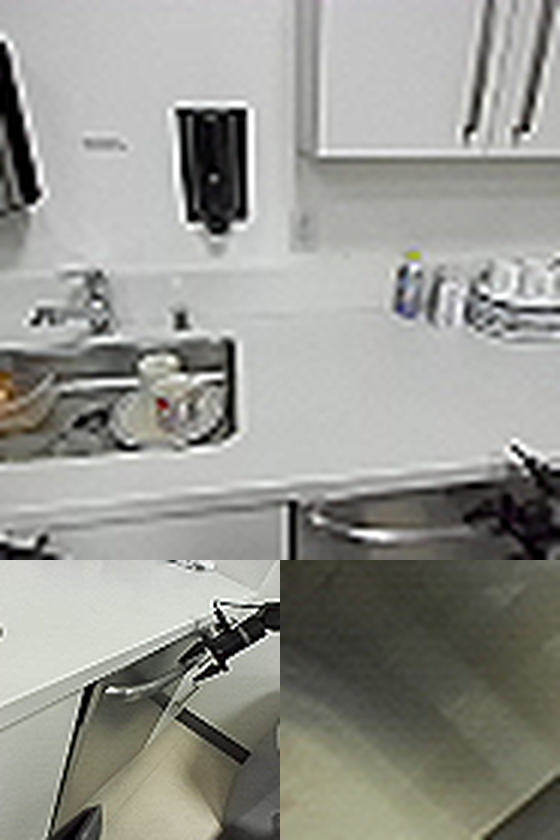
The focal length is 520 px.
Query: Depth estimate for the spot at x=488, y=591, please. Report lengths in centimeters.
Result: 13.4 centimeters.
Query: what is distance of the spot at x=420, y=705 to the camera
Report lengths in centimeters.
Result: 16.2 centimeters.
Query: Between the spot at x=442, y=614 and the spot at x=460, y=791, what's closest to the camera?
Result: The spot at x=442, y=614.
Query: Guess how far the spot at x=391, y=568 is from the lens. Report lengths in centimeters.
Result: 13.5 centimeters.
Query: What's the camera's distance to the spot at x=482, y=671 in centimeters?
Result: 14.9 centimeters.
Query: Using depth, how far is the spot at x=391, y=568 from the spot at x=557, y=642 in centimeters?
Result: 4.9 centimeters.
